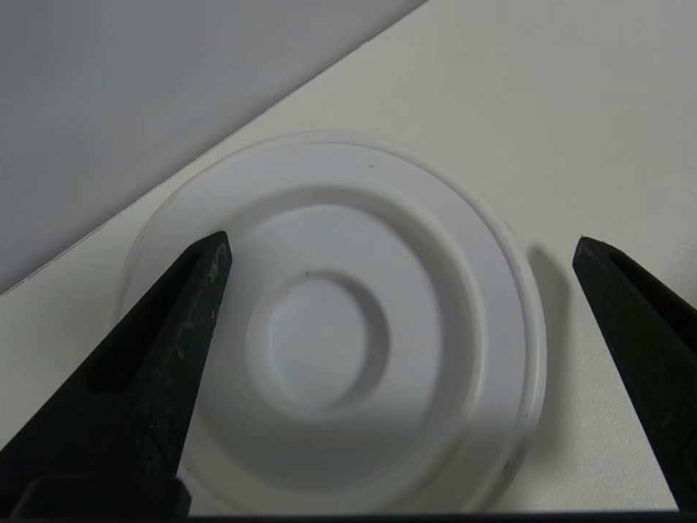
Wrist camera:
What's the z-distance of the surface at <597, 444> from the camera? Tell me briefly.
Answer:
It's roughly 12.0 centimetres from the lens.
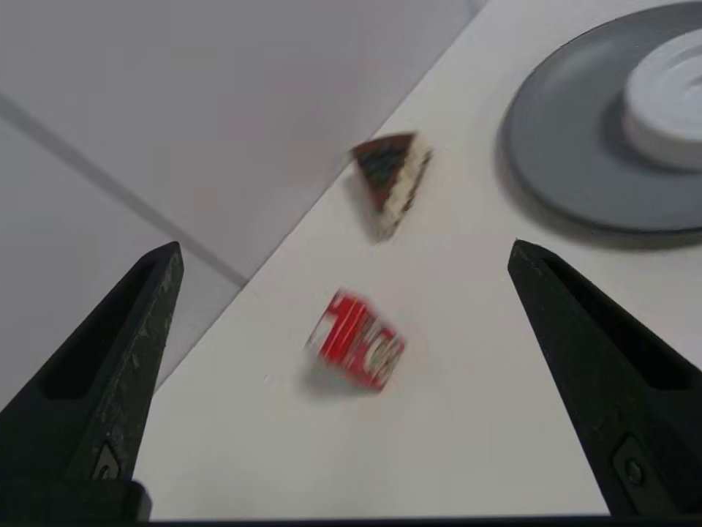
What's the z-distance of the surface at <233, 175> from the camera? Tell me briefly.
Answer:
It's roughly 43.0 centimetres from the lens.
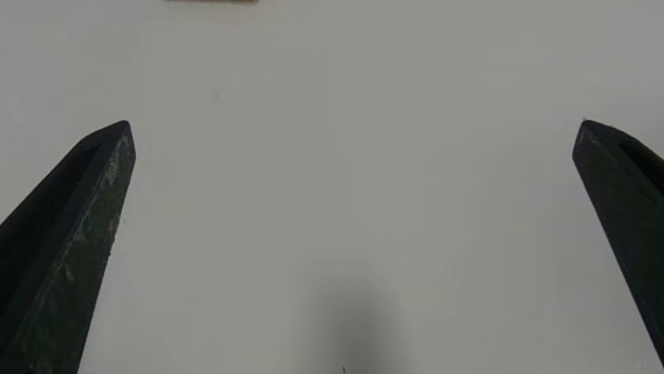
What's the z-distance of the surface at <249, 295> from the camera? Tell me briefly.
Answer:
It's roughly 22.9 centimetres from the lens.
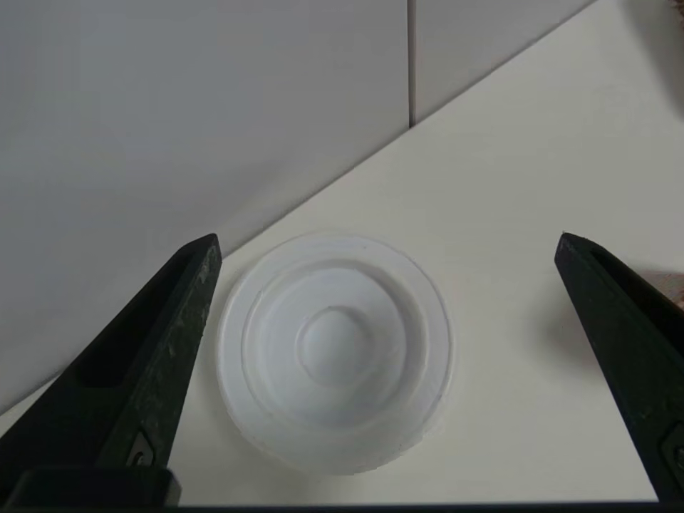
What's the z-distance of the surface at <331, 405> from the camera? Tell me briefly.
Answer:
It's roughly 22.8 centimetres from the lens.
